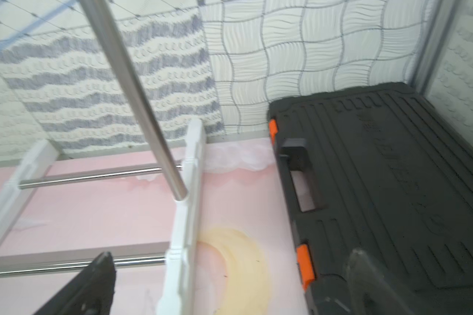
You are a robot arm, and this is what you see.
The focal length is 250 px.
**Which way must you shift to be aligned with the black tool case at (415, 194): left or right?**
right

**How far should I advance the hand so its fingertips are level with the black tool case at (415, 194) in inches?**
7.4 inches

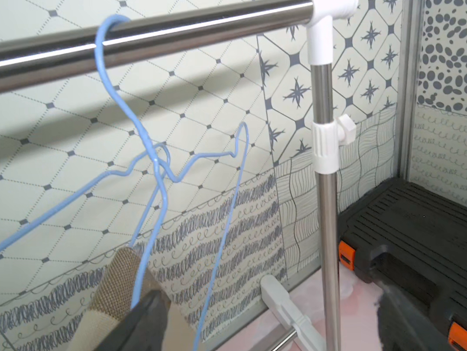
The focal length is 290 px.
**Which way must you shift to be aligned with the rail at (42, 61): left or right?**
left

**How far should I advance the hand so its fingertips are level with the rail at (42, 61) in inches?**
3.3 inches

